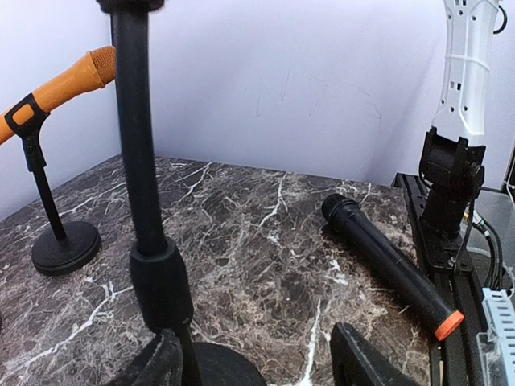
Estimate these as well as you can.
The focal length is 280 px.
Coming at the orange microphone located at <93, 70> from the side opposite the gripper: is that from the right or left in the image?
Left
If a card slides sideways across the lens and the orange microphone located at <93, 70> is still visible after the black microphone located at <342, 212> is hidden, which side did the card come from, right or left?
Right
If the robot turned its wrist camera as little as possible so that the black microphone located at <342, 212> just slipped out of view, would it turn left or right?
Left
